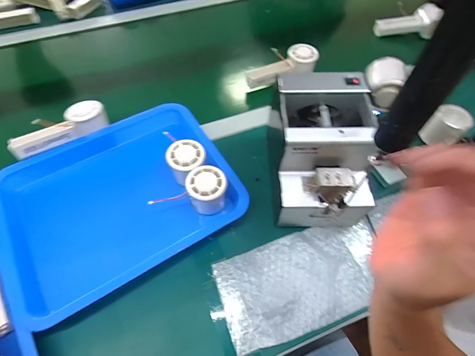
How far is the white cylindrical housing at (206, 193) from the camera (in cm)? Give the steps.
Edge pixels: (206, 165), (206, 215)
Actual size ≈ 7.7 cm
Apparent size = 215 - 165 = 50 px
Focal length ≈ 280 px
Distance from the camera = focal length * actual size / apparent size = 280 * 7.7 / 50 = 43.1 cm
